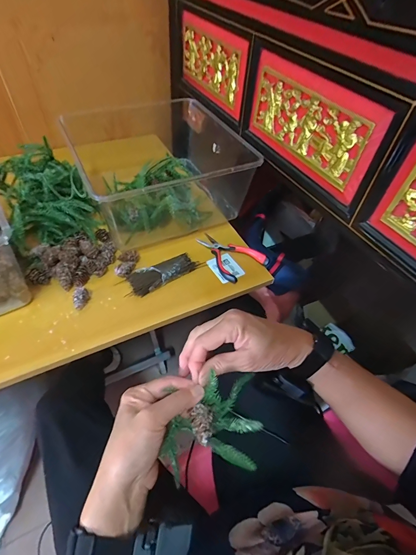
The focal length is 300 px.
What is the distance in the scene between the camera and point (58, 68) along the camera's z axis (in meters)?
0.65

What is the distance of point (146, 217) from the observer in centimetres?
53.3

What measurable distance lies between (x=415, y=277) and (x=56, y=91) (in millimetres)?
803

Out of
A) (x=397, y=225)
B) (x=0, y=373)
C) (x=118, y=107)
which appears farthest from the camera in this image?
(x=118, y=107)

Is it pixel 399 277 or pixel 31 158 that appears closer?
pixel 399 277

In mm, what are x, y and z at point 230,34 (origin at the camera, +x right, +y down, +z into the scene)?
(38, -408, 500)

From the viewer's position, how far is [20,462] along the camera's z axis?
677 mm

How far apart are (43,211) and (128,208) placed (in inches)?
5.76

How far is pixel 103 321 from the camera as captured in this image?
0.46 meters

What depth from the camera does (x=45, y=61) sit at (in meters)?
0.63

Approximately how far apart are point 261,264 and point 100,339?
0.30 metres

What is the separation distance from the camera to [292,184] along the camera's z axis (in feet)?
1.60

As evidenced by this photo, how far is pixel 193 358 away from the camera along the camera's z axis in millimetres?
311

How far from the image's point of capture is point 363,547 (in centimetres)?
25.7

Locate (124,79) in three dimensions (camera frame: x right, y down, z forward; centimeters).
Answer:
(-20.5, -48.7, 73.5)

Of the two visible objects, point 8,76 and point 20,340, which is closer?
point 20,340

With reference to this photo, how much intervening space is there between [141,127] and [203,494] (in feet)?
2.80

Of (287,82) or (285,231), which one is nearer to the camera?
(287,82)

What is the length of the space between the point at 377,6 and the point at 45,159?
53.2 cm

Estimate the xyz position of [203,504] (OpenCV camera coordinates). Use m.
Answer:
(-0.007, 0.343, 0.451)

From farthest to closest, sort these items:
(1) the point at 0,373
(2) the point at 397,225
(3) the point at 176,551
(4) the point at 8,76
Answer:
1. (4) the point at 8,76
2. (1) the point at 0,373
3. (2) the point at 397,225
4. (3) the point at 176,551

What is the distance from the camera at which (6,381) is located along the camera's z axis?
395mm

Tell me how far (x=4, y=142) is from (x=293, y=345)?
0.79m
